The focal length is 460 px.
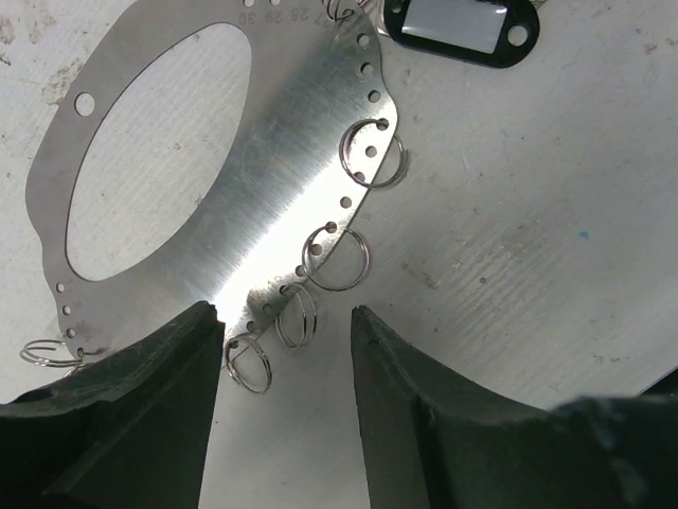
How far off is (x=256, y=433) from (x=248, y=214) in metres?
0.09

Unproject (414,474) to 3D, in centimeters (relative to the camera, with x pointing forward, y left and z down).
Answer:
(6.4, -1.0, 3.0)

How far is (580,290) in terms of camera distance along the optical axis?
15.8 centimetres

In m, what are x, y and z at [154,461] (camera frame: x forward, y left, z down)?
(0.082, 0.034, 0.039)

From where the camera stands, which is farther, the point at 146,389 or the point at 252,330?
the point at 252,330

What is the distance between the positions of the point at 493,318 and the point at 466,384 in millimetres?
83

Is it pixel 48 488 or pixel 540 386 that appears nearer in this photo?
pixel 48 488

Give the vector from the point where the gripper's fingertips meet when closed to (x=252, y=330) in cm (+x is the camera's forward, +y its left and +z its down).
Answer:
(2.4, 1.5, 1.0)

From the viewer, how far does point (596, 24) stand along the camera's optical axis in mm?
148

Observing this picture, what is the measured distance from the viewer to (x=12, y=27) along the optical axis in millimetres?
170

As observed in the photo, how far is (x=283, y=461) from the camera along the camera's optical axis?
0.18 m

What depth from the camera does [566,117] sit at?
0.15 meters

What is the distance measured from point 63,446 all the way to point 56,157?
0.16 meters

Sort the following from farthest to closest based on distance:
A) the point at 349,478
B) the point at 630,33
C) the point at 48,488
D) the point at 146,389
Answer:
the point at 349,478 > the point at 630,33 > the point at 146,389 > the point at 48,488

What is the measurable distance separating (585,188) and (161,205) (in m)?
0.15

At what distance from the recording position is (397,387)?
0.08 metres

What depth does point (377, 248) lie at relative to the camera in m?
0.16

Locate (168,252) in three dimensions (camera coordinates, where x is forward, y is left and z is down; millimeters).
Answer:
(173, 66, -1)

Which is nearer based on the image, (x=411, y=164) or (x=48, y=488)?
(x=48, y=488)

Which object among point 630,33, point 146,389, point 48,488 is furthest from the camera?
point 630,33

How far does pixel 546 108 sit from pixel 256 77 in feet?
0.32

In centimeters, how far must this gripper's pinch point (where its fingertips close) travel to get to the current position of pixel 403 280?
4.5

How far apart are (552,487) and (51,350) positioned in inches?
8.04

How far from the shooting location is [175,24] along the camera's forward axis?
16.3 cm

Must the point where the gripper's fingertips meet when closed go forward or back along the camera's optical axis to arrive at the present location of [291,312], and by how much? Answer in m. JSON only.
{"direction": "forward", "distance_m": 0.022}

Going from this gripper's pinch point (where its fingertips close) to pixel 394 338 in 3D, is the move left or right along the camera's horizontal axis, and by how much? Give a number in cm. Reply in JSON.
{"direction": "right", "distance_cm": 3.1}

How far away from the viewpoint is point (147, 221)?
172 millimetres
